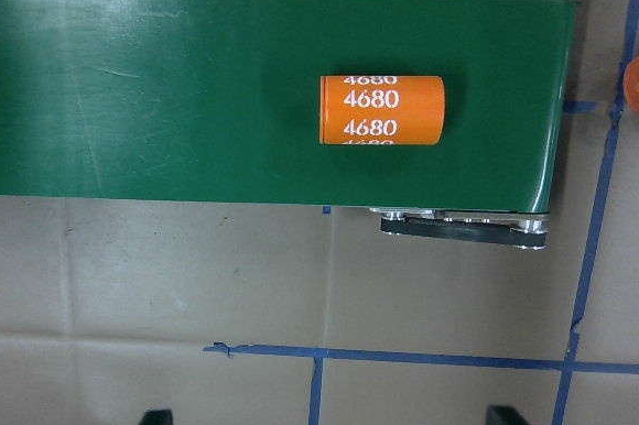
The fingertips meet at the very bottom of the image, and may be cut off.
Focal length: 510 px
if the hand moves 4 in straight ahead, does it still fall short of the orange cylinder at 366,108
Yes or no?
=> yes
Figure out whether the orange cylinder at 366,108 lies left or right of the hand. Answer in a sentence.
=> To reach the orange cylinder at 366,108, the hand has to go right.
